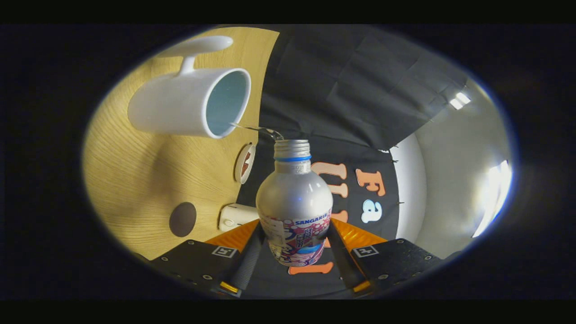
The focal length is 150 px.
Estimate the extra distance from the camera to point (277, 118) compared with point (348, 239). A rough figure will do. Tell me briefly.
81 cm farther.
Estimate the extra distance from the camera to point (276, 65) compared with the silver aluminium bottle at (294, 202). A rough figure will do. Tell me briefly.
45 cm farther.
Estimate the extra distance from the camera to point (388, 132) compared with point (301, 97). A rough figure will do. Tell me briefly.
15 cm farther.
